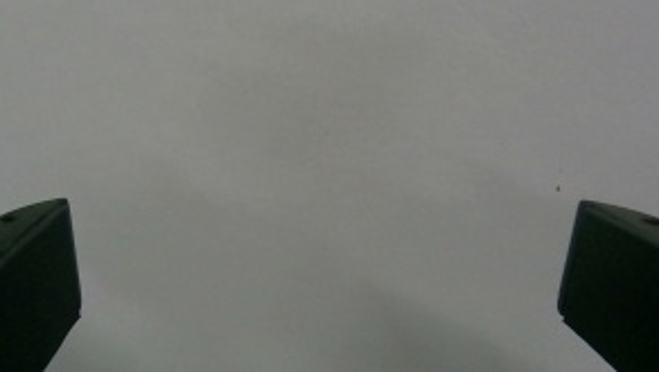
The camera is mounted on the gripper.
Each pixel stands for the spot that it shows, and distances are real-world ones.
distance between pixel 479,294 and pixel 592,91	3.2 in
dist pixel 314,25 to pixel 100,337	5.1 in
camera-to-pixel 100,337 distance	5.4 in
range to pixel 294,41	7.1 in
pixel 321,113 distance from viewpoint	6.6 in
